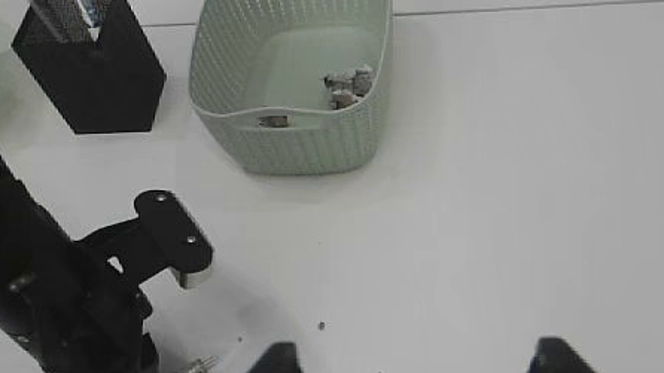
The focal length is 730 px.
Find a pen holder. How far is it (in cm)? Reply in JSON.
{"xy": [104, 80], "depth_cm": 60.9}
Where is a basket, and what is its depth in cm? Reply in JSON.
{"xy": [286, 21], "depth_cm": 71.2}
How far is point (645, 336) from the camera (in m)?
0.515
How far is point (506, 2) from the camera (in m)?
0.721
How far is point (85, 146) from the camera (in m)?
0.662
